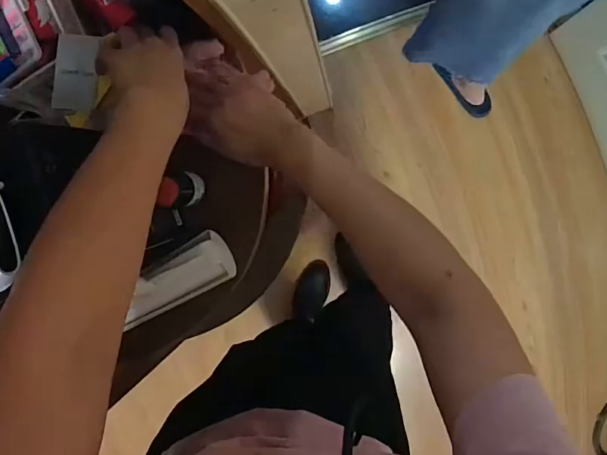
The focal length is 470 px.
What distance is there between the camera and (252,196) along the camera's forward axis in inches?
21.76

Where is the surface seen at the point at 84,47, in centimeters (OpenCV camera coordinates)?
(-22.9, -20.8, 44.9)

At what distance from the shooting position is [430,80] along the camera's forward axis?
123.5 cm

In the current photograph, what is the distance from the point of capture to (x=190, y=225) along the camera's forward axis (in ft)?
1.818

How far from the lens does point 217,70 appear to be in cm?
50.7

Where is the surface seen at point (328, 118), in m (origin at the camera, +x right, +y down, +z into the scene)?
(0.079, -0.297, 1.269)

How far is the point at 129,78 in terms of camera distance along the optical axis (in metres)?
0.365

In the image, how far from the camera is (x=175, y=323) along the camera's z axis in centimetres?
55.7

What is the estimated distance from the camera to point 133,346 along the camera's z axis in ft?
1.800

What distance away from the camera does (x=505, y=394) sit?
25.8 centimetres

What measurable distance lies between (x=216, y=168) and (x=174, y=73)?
168 millimetres

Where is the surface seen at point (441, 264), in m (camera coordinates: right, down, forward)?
(0.111, 0.026, 0.358)

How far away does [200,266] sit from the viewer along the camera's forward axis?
49.6 cm
